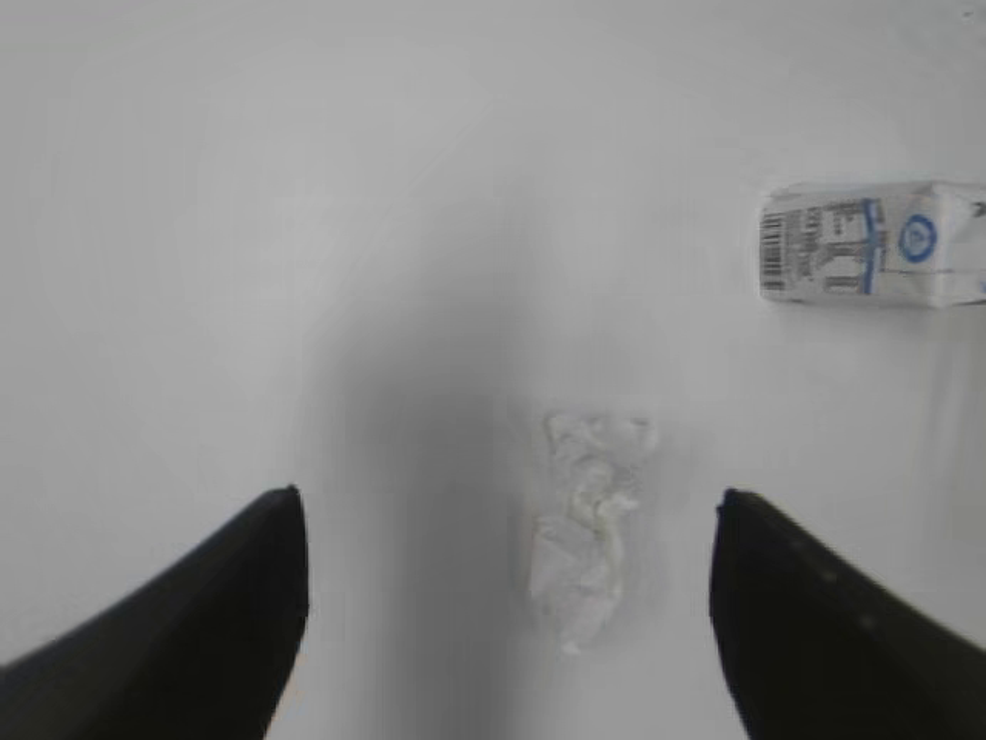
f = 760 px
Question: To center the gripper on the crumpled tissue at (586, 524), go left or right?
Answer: Looks like right.

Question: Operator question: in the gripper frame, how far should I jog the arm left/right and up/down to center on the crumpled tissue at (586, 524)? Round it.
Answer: It's 3 cm right and 10 cm down in the gripper's frame.

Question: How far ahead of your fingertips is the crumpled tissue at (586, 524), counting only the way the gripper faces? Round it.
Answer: It's 16 cm.

